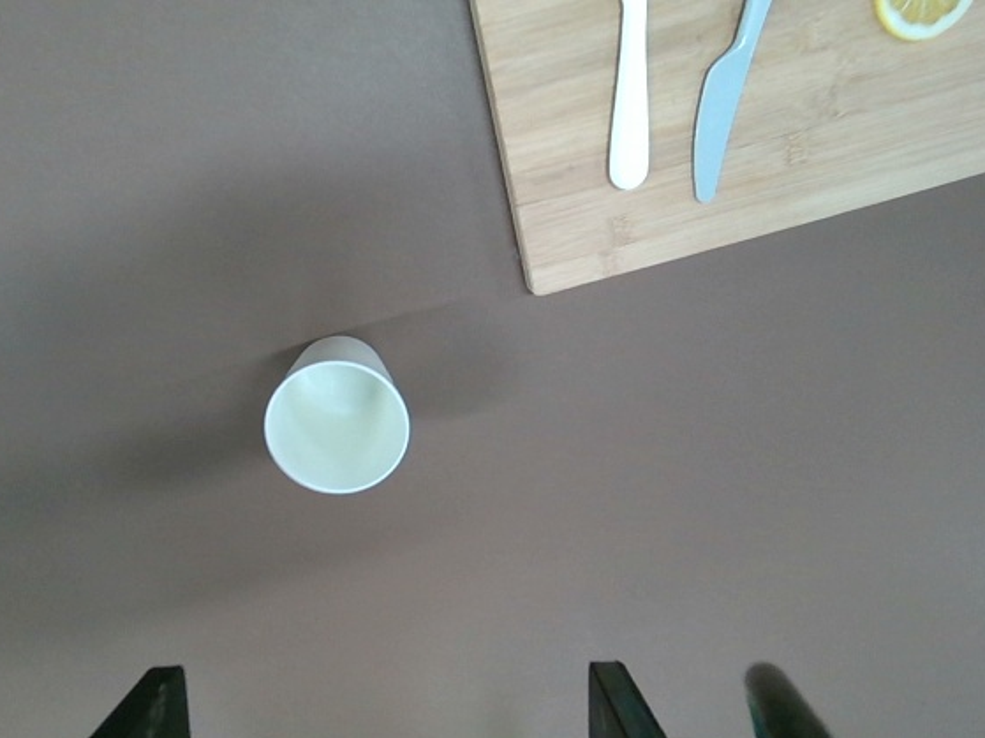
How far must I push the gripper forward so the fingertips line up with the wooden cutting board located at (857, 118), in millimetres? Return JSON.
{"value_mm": 248}
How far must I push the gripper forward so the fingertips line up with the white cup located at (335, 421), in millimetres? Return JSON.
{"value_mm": 268}
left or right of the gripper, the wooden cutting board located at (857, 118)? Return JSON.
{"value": "right"}
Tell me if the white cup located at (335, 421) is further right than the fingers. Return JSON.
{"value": false}
